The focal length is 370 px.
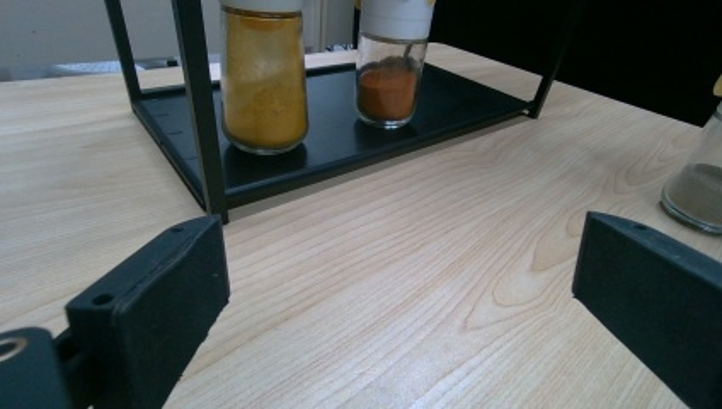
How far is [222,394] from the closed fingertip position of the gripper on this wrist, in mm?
118

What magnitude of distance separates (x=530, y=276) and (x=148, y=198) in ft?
0.91

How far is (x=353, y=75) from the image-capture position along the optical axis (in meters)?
0.50

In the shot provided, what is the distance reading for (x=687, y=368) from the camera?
68 millimetres

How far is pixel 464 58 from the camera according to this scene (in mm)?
716

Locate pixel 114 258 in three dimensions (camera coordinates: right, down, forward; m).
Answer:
(-0.150, 0.032, 0.223)

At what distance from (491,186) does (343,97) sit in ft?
0.67

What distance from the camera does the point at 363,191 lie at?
30.9cm

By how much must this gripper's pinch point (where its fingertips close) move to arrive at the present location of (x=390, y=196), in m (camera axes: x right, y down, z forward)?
(0.015, -0.014, 0.193)

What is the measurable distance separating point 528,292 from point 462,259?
0.04 metres

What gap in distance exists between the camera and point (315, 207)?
0.938 feet

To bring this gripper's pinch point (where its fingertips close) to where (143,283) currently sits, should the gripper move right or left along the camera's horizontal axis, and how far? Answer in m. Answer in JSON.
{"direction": "left", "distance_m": 0.047}

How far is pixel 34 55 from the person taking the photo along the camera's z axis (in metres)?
1.30

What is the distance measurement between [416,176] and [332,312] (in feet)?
0.56

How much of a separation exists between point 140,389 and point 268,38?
0.25 meters

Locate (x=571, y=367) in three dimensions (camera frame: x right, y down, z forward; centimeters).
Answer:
(11.0, 8.5, 19.3)

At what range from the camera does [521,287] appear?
0.24 metres

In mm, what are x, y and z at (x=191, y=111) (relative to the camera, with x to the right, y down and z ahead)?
(-96, -53, 208)

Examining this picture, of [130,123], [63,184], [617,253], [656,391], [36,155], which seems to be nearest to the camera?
[617,253]

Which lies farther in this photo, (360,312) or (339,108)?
(339,108)

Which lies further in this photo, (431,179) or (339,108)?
(339,108)

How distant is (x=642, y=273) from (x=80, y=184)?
339mm

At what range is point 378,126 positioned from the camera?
37.8cm

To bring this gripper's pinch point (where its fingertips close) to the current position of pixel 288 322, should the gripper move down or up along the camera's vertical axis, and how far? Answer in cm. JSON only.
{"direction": "down", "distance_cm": 5.6}

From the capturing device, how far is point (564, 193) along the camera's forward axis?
1.109 feet

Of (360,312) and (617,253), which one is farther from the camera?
(360,312)

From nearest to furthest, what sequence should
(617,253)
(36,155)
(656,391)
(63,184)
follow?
(617,253), (656,391), (63,184), (36,155)
